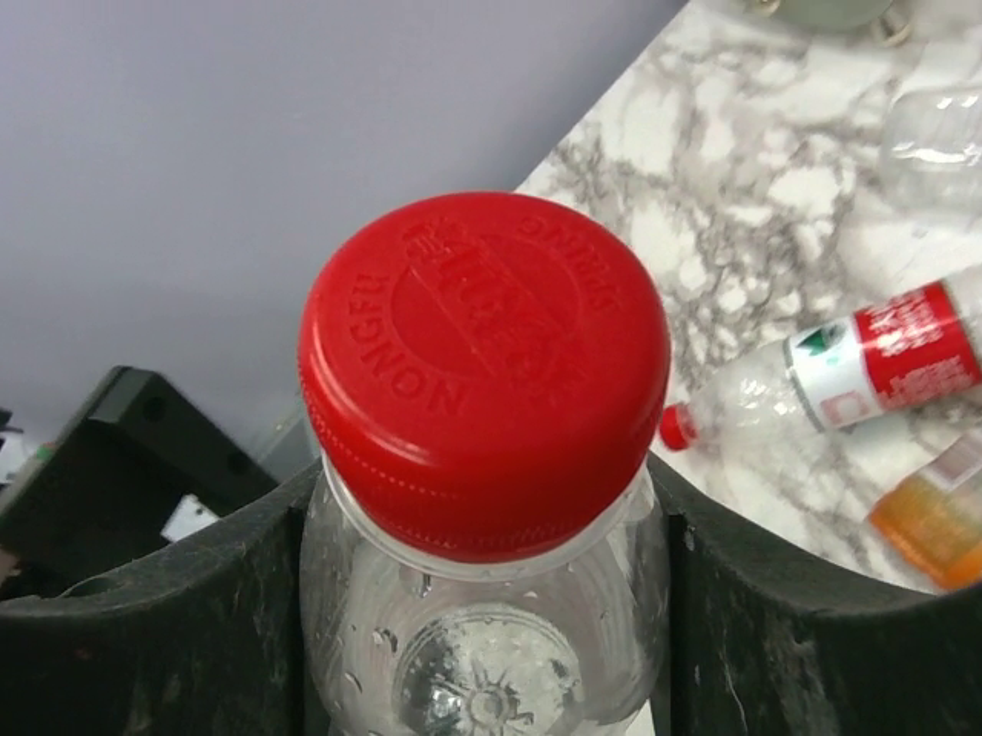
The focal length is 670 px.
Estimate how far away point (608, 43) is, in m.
0.698
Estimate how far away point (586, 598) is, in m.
0.091
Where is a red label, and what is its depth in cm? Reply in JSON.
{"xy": [919, 359], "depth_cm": 35.7}
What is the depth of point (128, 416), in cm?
19.5
